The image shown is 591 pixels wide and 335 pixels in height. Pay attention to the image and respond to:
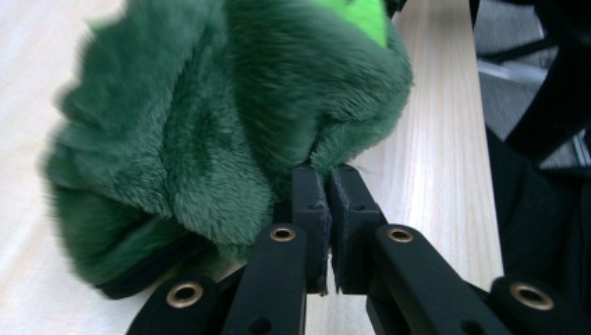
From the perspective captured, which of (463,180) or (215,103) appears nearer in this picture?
(215,103)

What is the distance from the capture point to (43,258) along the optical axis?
0.429 feet

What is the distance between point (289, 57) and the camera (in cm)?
8.9

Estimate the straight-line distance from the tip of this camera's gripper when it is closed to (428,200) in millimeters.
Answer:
85

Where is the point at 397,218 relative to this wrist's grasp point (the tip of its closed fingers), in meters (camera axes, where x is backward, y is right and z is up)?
(-0.047, 0.045, -0.019)

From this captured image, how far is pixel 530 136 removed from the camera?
0.38 meters

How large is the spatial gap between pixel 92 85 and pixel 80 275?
58 mm

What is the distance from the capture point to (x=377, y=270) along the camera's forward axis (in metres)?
0.07

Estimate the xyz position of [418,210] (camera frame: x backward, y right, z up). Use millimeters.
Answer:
(-165, 67, -23)

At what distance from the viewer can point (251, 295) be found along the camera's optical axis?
0.177ft

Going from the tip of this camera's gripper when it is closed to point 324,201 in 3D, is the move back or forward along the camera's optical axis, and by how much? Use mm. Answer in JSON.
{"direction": "back", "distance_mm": 30}

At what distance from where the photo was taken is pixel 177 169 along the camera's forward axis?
92 mm

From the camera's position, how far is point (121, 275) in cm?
9.4

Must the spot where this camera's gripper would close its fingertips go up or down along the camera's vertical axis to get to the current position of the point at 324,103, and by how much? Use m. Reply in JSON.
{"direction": "up", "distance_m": 0.027}

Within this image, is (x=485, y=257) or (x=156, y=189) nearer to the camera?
(x=156, y=189)

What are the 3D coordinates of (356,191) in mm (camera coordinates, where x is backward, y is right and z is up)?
(-86, 17, -7)

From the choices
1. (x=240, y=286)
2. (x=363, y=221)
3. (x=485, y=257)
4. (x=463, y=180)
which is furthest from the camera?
(x=463, y=180)

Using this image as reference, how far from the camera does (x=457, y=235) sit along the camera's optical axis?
0.16 meters

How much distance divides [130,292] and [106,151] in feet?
0.15

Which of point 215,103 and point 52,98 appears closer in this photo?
point 215,103

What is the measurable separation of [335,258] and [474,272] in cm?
10.7

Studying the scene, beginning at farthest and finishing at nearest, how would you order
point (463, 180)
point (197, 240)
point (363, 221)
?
point (463, 180) → point (197, 240) → point (363, 221)

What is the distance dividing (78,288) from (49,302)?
0.01 meters

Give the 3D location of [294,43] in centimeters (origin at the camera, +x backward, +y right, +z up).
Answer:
(-8.8, 0.0, 3.6)

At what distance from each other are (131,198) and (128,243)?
0.02 m

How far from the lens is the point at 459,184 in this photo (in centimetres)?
17.6

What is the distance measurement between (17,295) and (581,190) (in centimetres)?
39.3
